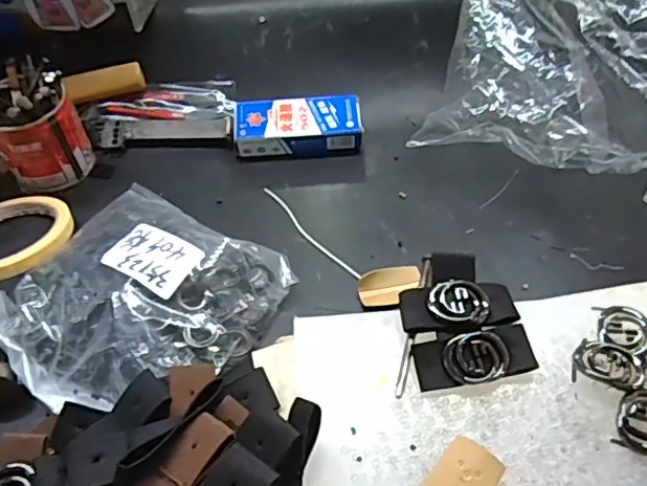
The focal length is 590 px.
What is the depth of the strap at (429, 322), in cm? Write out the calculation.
Opposite edges: (400, 313), (514, 303)
Real span ≈ 6.3 cm
Span in pixels = sqrt((514 - 400)^2 + (313 - 303)^2) = 114 px
Distance = focal length * real span / span in pixels = 590 * 6.3 / 114 = 32.6 cm
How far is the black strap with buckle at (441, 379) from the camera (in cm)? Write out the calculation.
Opposite edges: (415, 370), (531, 346)
Real span ≈ 6.2 cm
Span in pixels = sqrt((531 - 415)^2 + (370 - 346)^2) = 118 px
Distance = focal length * real span / span in pixels = 590 * 6.2 / 118 = 31.0 cm
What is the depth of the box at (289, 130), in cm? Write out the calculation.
Opposite edges: (232, 132), (362, 123)
Real span ≈ 10.9 cm
Span in pixels = sqrt((362 - 232)^2 + (132 - 123)^2) = 130 px
Distance = focal length * real span / span in pixels = 590 * 10.9 / 130 = 49.5 cm
